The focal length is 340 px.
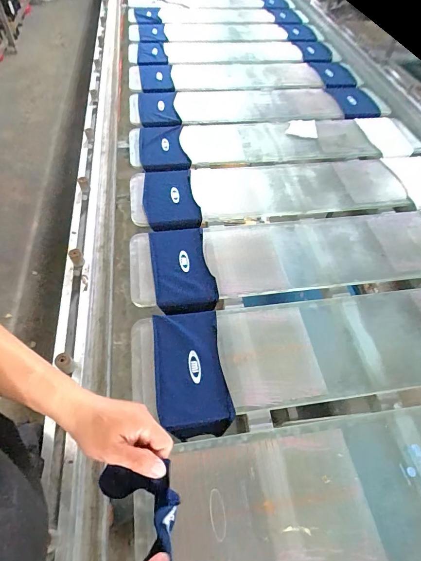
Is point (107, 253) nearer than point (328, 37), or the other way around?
point (107, 253)

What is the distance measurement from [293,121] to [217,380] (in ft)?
3.150

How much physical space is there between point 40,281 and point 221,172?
1.275 metres

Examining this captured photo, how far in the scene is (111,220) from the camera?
81.6cm

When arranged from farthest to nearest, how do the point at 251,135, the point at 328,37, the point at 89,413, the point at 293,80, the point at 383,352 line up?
1. the point at 328,37
2. the point at 293,80
3. the point at 251,135
4. the point at 383,352
5. the point at 89,413

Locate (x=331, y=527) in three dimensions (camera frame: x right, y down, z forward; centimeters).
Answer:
(16.8, 34.3, 47.2)

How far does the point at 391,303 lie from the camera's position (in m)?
0.713

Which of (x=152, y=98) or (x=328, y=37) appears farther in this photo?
(x=328, y=37)

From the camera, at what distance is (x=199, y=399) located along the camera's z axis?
1.877ft

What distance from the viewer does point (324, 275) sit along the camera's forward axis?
74.6cm

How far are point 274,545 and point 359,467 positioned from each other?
0.170m

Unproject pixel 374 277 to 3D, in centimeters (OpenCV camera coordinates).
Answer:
(36.6, -0.7, 75.6)

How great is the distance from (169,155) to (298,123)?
464 mm

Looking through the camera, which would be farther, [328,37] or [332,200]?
[328,37]

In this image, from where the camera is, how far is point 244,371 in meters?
0.608

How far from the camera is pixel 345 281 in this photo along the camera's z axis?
74.6cm

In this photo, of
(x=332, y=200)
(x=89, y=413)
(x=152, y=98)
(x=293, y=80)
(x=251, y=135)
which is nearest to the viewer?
(x=89, y=413)

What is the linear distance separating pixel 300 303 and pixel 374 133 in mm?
766

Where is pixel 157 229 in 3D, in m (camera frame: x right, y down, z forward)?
(-0.128, -0.124, 0.818)

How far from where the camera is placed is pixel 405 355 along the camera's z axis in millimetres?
650

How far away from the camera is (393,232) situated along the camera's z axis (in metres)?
0.838

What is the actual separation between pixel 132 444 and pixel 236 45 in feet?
6.115

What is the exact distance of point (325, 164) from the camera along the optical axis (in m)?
1.029
